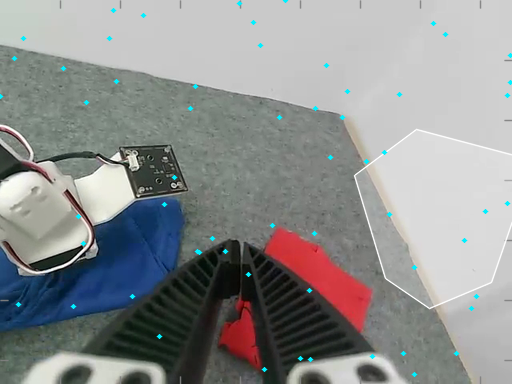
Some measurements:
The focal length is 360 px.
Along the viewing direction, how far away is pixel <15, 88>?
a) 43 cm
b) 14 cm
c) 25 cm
a) 43 cm
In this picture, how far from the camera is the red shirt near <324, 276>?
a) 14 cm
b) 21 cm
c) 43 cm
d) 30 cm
c) 43 cm
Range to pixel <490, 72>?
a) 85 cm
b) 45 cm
b) 45 cm
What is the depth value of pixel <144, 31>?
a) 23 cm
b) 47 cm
b) 47 cm
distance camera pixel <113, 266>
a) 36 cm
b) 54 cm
a) 36 cm
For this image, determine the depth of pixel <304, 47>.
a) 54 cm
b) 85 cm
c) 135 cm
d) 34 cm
a) 54 cm
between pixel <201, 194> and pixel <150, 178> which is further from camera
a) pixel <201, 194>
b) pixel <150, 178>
a) pixel <201, 194>
